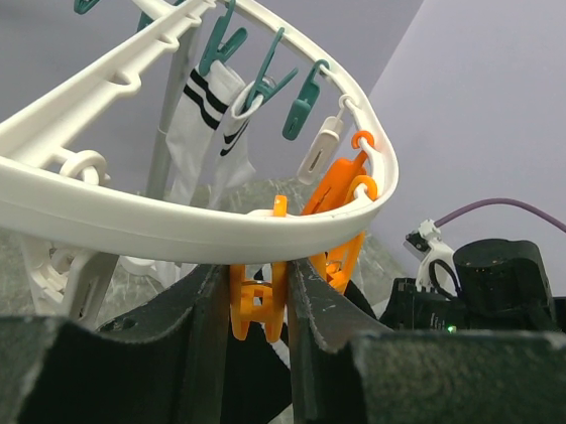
Of the spot at pixel (x=366, y=199) and the spot at pixel (x=212, y=387), the camera is farther from the spot at pixel (x=366, y=199).
The camera depth at the orange clip @ (x=258, y=304) is 14.1 cm.
The direct distance between the spot at pixel (x=212, y=387) and the orange clip @ (x=258, y=304) works out to 4.2 cm.
